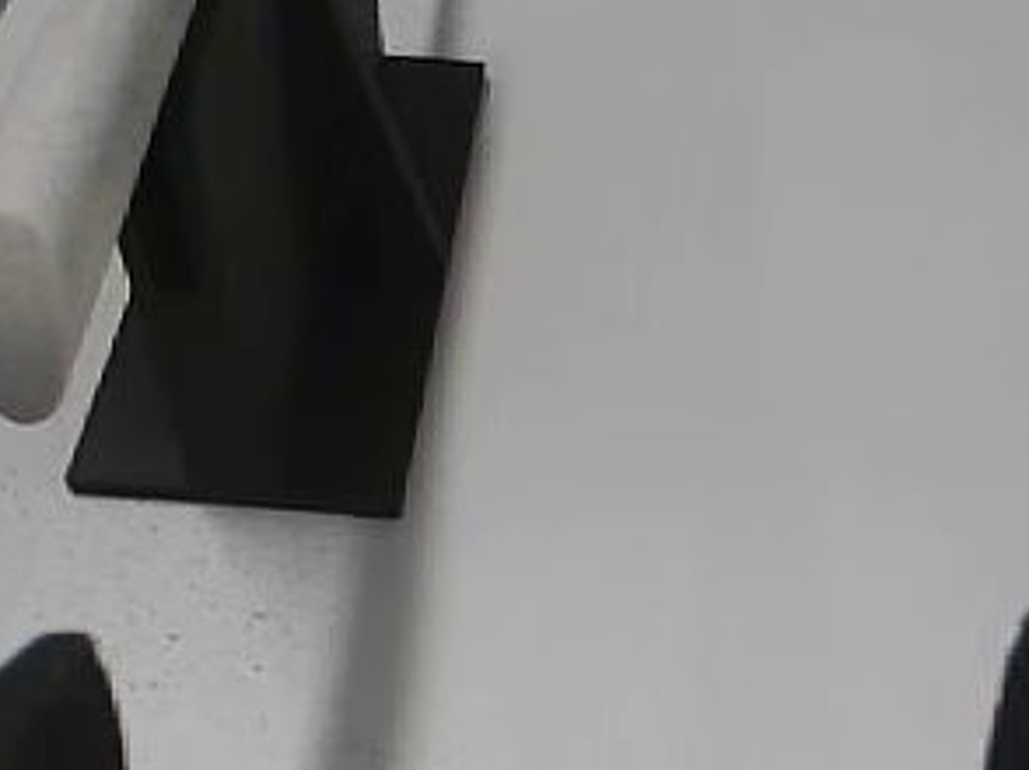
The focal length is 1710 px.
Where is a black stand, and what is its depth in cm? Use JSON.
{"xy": [285, 246], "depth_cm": 38.7}
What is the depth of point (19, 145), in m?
0.261
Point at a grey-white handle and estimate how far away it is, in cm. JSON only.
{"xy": [36, 222], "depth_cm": 25.1}
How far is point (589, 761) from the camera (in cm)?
36.1
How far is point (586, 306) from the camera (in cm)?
43.9
